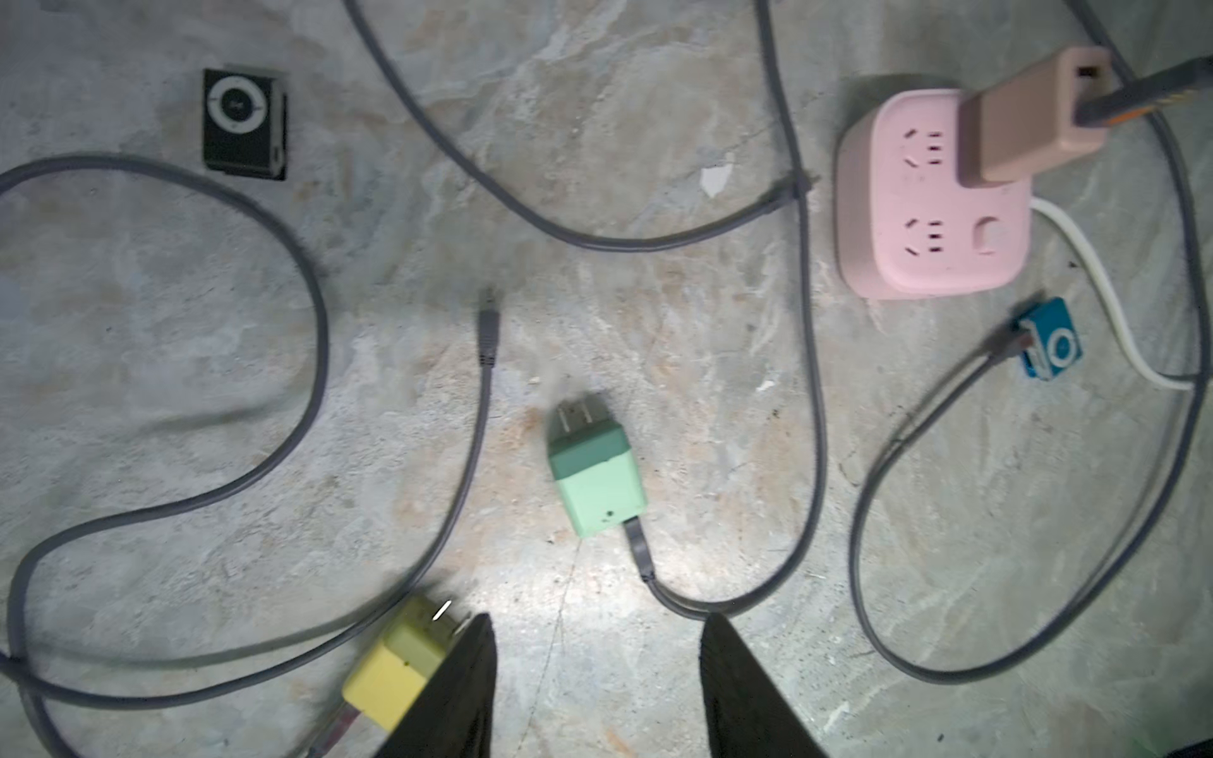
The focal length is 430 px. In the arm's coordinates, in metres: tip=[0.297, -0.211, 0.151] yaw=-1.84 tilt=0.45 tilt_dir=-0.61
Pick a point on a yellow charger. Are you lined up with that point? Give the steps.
Yellow charger: pixel (394, 670)
Spot straight below the gripper: (561, 485)
Gap right in the picture ≈ -0.081 m
Gap up in the picture ≈ -0.080 m
Picture right, in the arm's axes = (cos(yaw), sin(yaw)) = (cos(-1.84), sin(-1.84)) = (-0.266, -0.964)
Picture up, in the arm's axes = (-sin(yaw), cos(yaw)) = (0.964, -0.266)
Move = gap right * picture right + gap up * picture up = -0.081 * (-0.266, -0.964) + (-0.080) * (0.964, -0.266) = (-0.056, 0.099) m
Target = tip + move = (0.297, -0.211) + (-0.056, 0.099) = (0.241, -0.112) m
Length of the move = sqrt((-0.056)^2 + 0.099^2) = 0.114 m
Lined up (within 0.02 m)? 0.114 >= 0.02, so no
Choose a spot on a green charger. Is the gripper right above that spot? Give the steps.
Green charger: pixel (597, 472)
Spot straight below the gripper: (561, 485)
Gap right in the picture ≈ 0.017 m
Gap up in the picture ≈ 0.005 m
Picture right, in the arm's axes = (cos(yaw), sin(yaw)) = (cos(-1.84), sin(-1.84)) = (-0.266, -0.964)
Picture up, in the arm's axes = (-sin(yaw), cos(yaw)) = (0.964, -0.266)
Move = gap right * picture right + gap up * picture up = 0.017 * (-0.266, -0.964) + 0.005 * (0.964, -0.266) = (0.000, -0.018) m
Target = tip + move = (0.297, -0.211) + (0.000, -0.018) = (0.297, -0.229) m
Length of the move = sqrt(0.000^2 + (-0.018)^2) = 0.018 m
Lined up (within 0.02 m)? 0.018 < 0.02, so yes
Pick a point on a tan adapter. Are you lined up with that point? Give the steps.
Tan adapter: pixel (1030, 119)
Spot straight below the gripper: (561, 485)
Gap right in the picture ≈ 0.206 m
Gap up in the picture ≈ 0.155 m
Picture right, in the arm's axes = (cos(yaw), sin(yaw)) = (cos(-1.84), sin(-1.84)) = (-0.266, -0.964)
Picture up, in the arm's axes = (-sin(yaw), cos(yaw)) = (0.964, -0.266)
Move = gap right * picture right + gap up * picture up = 0.206 * (-0.266, -0.964) + 0.155 * (0.964, -0.266) = (0.095, -0.240) m
Target = tip + move = (0.297, -0.211) + (0.095, -0.240) = (0.392, -0.451) m
Length of the move = sqrt(0.095^2 + (-0.240)^2) = 0.258 m
Lined up (within 0.02 m)? 0.258 >= 0.02, so no
